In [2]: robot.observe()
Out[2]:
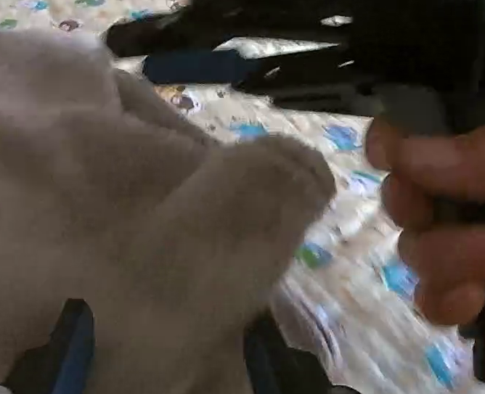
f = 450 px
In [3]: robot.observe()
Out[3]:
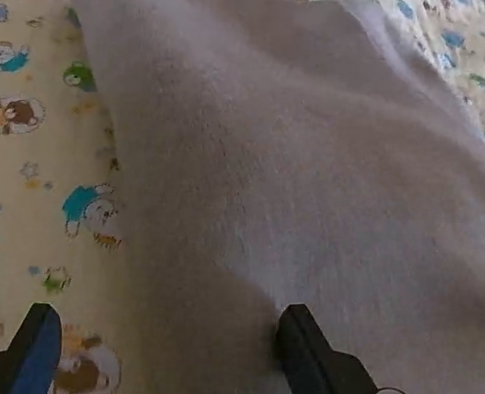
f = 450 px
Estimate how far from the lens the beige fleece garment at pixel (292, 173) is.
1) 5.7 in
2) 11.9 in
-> 1
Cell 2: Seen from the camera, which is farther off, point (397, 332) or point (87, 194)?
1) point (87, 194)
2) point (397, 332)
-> 2
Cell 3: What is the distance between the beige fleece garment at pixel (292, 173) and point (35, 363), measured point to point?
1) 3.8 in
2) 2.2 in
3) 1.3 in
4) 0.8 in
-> 1
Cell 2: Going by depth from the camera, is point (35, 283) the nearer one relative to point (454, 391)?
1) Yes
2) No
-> 1
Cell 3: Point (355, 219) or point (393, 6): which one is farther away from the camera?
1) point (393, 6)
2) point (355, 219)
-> 1
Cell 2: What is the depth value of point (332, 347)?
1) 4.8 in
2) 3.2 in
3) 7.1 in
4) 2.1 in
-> 3
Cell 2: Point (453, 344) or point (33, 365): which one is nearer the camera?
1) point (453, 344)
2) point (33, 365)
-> 2
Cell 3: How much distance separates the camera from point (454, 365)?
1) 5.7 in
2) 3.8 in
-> 1
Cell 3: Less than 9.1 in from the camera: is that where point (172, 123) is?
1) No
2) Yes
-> 2
